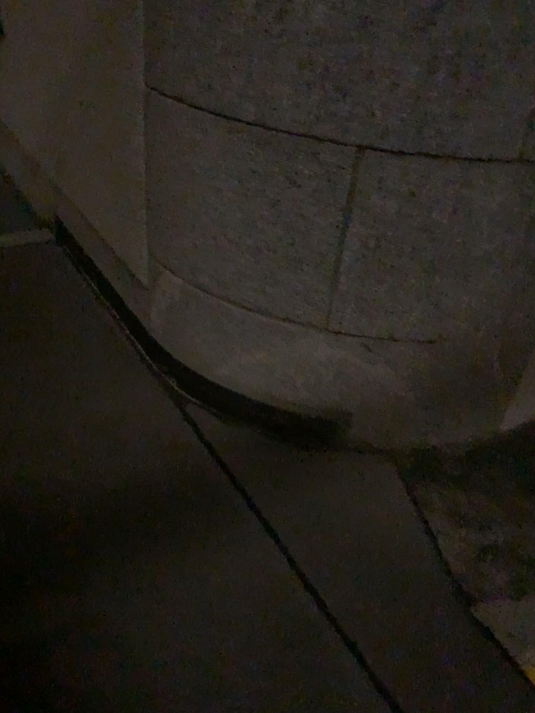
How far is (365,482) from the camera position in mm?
1797

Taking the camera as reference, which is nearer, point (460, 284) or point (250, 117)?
point (250, 117)

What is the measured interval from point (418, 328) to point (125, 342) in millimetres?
1151

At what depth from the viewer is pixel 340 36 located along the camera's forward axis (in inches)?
49.1

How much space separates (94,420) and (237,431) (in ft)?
1.51

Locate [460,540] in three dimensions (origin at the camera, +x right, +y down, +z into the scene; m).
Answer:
(0.55, 0.54, 1.66)

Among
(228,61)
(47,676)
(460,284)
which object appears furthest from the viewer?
(460,284)

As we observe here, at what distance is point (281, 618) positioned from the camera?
4.67ft

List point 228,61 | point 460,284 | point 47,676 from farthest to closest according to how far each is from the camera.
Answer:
point 460,284 → point 228,61 → point 47,676

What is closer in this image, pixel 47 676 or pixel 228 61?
pixel 47 676

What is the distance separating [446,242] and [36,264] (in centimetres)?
189

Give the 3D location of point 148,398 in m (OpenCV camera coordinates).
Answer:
(-0.41, 0.17, 2.02)

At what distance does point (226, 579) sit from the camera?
1494 millimetres

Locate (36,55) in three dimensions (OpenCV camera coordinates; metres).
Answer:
(-0.97, -1.23, 2.47)

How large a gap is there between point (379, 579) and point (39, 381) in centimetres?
128

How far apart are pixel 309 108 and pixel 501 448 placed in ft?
4.26

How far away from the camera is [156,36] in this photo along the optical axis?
60.3 inches

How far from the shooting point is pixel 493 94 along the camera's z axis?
1.27 meters

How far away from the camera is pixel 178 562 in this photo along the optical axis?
1.52m

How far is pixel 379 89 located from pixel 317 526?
1126mm

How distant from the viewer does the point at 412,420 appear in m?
1.85

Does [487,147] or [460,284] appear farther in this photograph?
[460,284]

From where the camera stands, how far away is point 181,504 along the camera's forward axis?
1669mm
